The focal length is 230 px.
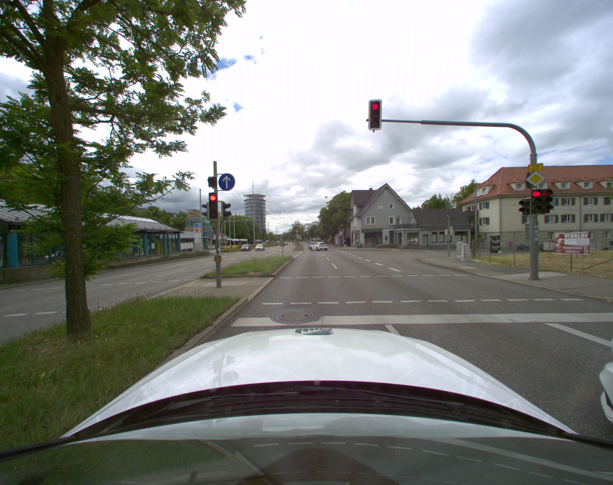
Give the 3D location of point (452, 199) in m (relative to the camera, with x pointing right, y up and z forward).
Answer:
(35.20, 10.27, 56.91)

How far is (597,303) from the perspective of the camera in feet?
18.0

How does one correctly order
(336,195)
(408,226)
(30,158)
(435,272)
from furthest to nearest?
(336,195) → (408,226) → (435,272) → (30,158)

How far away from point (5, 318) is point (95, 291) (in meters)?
3.17

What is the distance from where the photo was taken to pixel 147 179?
12.1 ft

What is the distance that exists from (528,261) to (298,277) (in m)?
12.5

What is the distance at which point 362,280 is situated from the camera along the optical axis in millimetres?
9038

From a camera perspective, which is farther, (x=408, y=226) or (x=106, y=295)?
(x=408, y=226)

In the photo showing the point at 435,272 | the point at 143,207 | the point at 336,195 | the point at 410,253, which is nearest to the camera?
the point at 143,207

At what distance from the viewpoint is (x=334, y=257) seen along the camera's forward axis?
2136 centimetres

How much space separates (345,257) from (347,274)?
10.8 metres

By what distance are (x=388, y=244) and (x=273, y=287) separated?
39.0 metres

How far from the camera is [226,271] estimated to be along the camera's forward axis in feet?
33.9

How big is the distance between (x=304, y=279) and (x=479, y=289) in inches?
235

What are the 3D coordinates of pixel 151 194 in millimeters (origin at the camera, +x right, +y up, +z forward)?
(-2431, 696, 3487)

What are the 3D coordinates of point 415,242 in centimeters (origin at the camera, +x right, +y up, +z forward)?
(1807, -22, 3967)

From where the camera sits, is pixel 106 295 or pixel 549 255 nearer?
pixel 106 295

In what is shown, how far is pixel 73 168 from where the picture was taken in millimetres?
2916

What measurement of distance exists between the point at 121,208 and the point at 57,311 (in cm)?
465

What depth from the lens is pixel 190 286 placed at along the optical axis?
8091mm

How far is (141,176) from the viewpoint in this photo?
3.60 meters

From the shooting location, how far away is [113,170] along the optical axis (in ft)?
10.5
